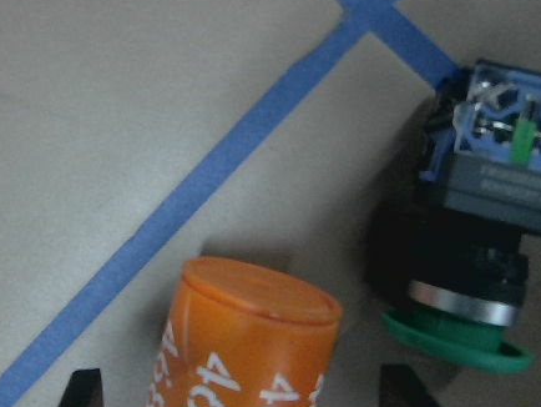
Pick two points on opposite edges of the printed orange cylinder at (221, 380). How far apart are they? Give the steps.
Real size ≈ 4.3 cm
Edge pixels: (156, 363), (315, 406)
Apparent size = √((315 - 156)² + (406 - 363)²) = 165 px
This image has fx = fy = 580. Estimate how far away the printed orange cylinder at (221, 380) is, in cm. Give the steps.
Depth = focal length × real size / apparent size = 580 × 4.3 / 165 = 15.1 cm
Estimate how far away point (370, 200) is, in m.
0.18
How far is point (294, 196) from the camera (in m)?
0.18
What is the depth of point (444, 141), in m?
0.16
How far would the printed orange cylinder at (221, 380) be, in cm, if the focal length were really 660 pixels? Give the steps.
Depth = focal length × real size / apparent size = 660 × 4.3 / 165 = 17.2 cm
